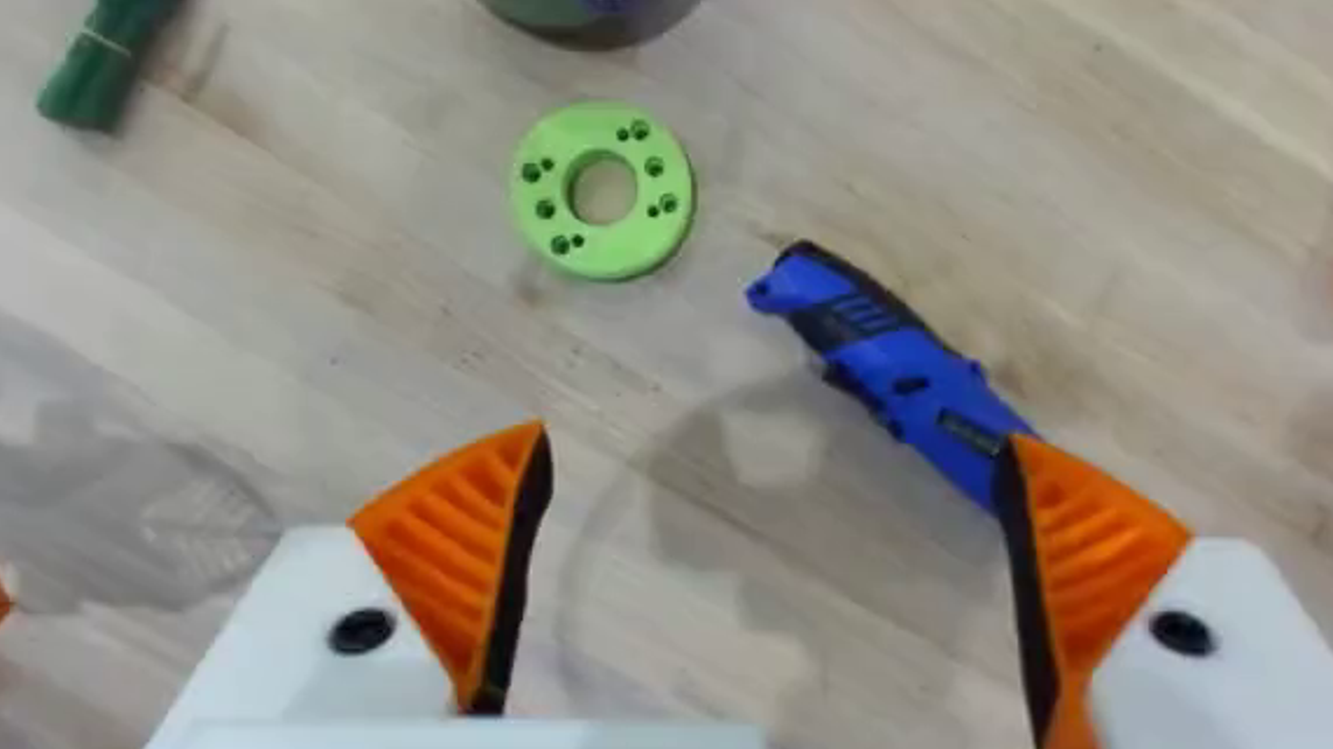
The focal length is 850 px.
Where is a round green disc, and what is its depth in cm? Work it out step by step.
Location: (601, 131)
Edge pixels: (510, 190), (694, 190)
Apparent size = 694 − 510 = 184 px
True size ≈ 9.0 cm
Depth = focal length × true size ÷ apparent size = 850 × 9.0 ÷ 184 = 41.6 cm
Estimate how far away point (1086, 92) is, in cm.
44.6
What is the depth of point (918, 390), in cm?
40.4
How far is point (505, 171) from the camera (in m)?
0.44
